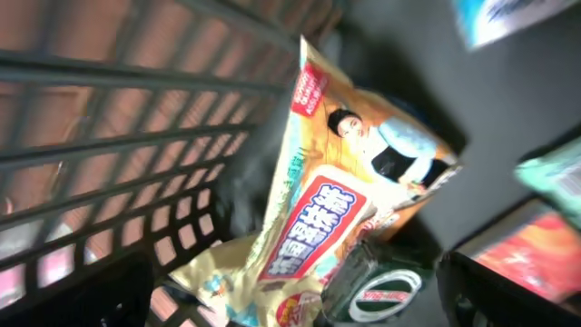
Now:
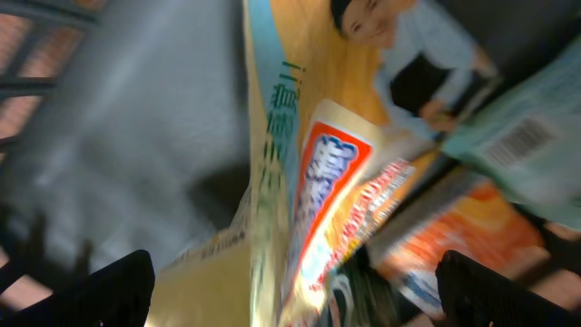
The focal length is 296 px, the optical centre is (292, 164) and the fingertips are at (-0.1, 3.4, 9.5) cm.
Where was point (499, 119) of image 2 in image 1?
[570, 157]
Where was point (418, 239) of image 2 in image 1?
[489, 255]
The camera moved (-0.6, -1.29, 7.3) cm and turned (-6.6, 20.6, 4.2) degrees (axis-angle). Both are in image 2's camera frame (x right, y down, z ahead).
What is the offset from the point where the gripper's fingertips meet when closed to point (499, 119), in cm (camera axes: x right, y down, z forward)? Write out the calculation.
Match in image 1: (570, 157)
Lens distortion: small
With the camera's turn undone = (570, 157) rotated by (6.6, -20.6, -4.2) degrees = (415, 115)
Parallax in x = 415 - 499 = -84 px
Pixels from centre = 415 - 292 = 123 px
Depth = (focal length * move right - pixels from centre * move ahead) / parallax = (296 * (-0.6) - 123 * 7.3) / (-84) = (-177.6 - 897.9) / (-84) = -1075.5 / (-84) = 12.8 cm
Right of the camera = (x - centre x) * depth / focal length = (499 - 292) * 12.8 / 296 = 9.0 cm
Down from the camera = (y - centre y) * depth / focal length = (119 - 164) * 12.8 / 296 = -1.9 cm
From the fingertips = (right, down, depth) - fingertips = (9.0, -1.9, 12.8) - (-0.1, 3.4, 9.5) = (9.1, -5.3, 3.3) cm
Between the fingers? no
